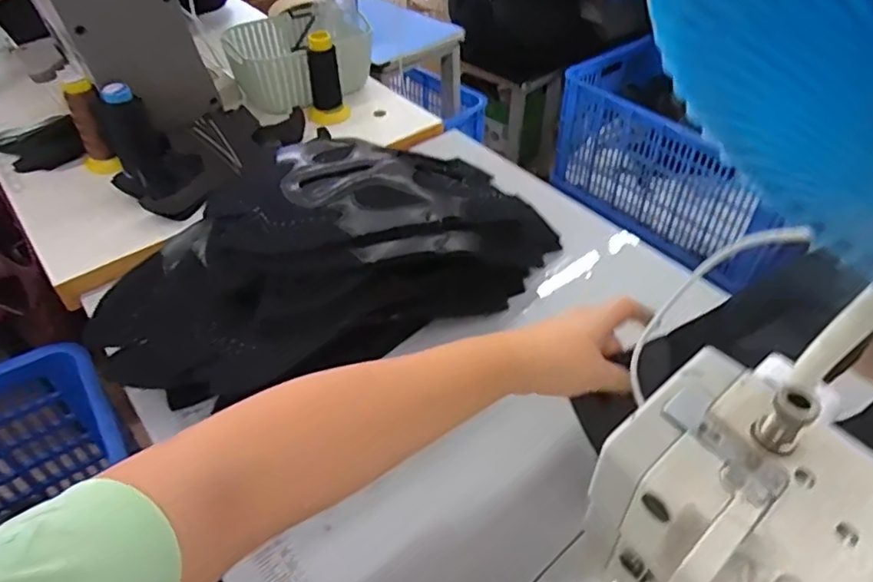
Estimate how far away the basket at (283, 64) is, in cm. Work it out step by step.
Endpoints: (231, 70), (372, 34)
Real size ≈ 22.9 cm
Size in pixels = √((372 − 231)² + (70 − 34)²) = 146 px
Focal length ≈ 580 px
Distance = focal length × real size ÷ size in pixels = 580 × 22.9 ÷ 146 = 91.0 cm
